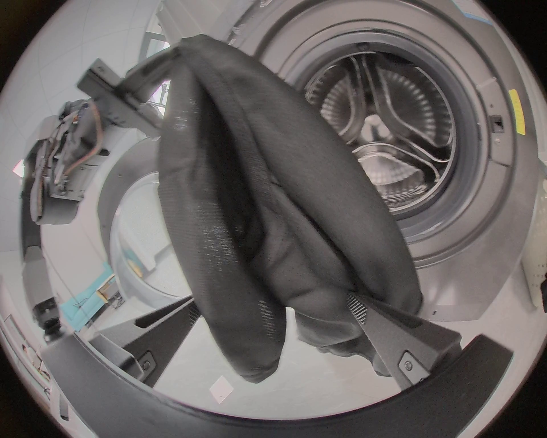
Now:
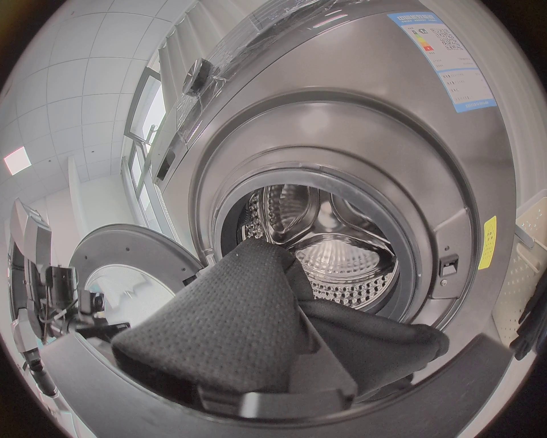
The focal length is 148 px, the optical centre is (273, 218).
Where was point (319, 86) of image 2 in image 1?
out of view
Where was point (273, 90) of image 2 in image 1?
out of view
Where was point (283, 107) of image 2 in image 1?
out of view
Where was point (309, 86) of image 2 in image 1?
out of view
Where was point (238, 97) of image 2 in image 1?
out of view
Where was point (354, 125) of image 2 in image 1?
out of view
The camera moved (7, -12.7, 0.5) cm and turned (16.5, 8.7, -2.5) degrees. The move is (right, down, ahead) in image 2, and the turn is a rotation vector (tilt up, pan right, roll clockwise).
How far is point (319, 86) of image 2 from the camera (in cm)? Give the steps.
Same point in image 1: out of view, so can't triangulate
Depth by eye ≈ 9.7 cm
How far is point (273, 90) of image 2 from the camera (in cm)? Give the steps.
Same point in image 1: out of view, so can't triangulate
Depth by eye ≈ 11.6 cm
